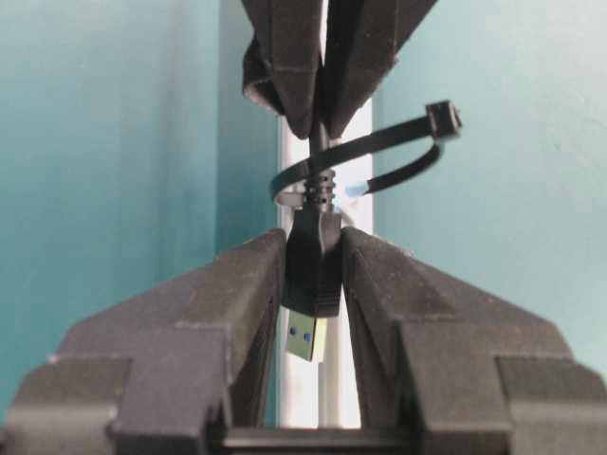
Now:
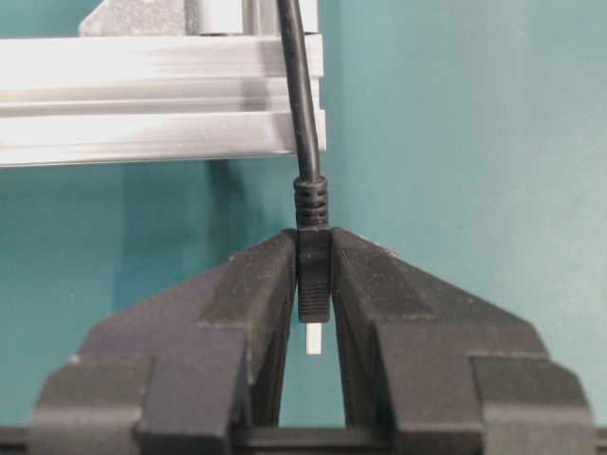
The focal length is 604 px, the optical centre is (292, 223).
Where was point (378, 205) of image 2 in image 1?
out of view
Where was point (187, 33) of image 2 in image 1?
out of view
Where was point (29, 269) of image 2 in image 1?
out of view
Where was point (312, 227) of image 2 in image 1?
moved
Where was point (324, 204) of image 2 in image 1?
moved
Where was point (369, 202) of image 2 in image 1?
out of view
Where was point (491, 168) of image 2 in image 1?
out of view
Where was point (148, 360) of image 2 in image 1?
on the gripper
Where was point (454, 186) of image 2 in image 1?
out of view
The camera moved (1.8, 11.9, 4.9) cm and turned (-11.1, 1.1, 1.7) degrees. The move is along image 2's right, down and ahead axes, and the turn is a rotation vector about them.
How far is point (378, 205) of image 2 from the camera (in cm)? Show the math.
Same point in image 1: out of view, so can't triangulate
Depth by eye: about 18.3 cm
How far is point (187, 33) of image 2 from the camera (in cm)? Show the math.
Same point in image 1: out of view, so can't triangulate
Depth by eye: about 14.9 cm
